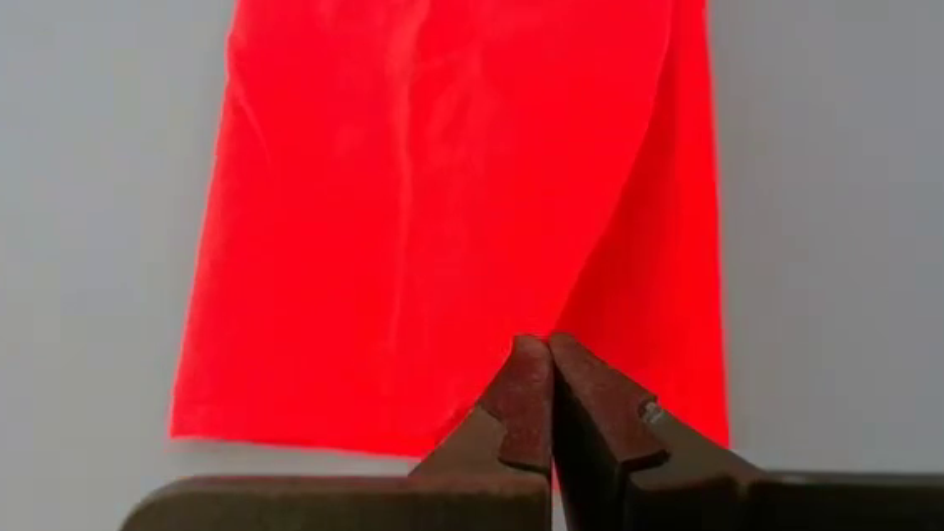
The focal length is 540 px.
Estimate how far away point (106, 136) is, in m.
0.284
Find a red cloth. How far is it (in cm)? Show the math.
Location: (451, 52)
Endpoints: (208, 211), (715, 211)
Size in pixels = 715 - 208 = 507 px
Actual size ~ 23.0 cm
Depth = focal length * actual size / size in pixels = 540 * 23.0 / 507 = 24.5 cm
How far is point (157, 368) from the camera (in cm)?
24.2
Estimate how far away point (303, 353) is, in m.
0.231
